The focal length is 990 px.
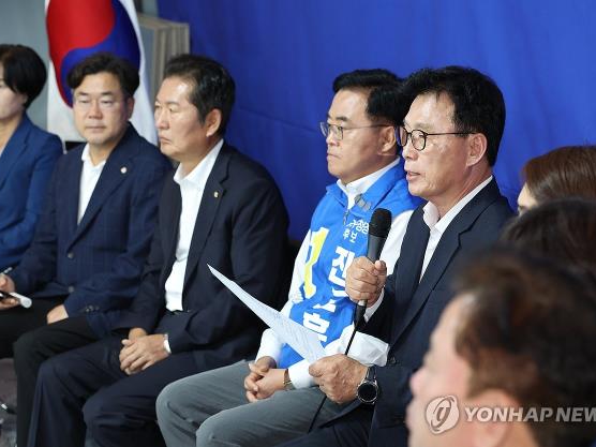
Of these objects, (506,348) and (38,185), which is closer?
(506,348)

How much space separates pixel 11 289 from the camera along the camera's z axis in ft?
11.8

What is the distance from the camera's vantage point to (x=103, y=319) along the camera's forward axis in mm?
3409

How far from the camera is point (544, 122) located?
9.30 ft

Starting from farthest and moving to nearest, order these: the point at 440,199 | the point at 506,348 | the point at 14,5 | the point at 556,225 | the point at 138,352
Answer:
the point at 14,5 → the point at 138,352 → the point at 440,199 → the point at 556,225 → the point at 506,348

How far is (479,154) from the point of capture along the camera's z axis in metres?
2.49

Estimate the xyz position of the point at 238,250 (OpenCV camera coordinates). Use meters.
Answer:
(-0.19, 0.08, 3.08)

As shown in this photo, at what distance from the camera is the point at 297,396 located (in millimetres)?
2639

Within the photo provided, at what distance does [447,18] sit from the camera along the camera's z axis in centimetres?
322

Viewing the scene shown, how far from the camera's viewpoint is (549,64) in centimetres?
277

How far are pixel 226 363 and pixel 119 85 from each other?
1.20 m

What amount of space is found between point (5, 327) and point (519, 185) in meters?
1.85

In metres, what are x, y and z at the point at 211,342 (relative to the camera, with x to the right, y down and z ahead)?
(-0.27, 0.37, 3.09)

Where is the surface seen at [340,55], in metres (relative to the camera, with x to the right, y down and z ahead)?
(0.17, -0.66, 3.87)

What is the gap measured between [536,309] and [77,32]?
3686 mm

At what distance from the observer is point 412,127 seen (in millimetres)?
2539

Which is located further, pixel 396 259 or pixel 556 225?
pixel 396 259

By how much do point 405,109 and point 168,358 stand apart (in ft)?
3.49

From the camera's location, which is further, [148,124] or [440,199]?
[148,124]

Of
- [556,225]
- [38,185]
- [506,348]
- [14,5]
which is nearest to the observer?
[506,348]

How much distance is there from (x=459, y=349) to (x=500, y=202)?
1240 mm

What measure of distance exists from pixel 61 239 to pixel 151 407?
940 mm

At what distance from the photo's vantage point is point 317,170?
408 centimetres
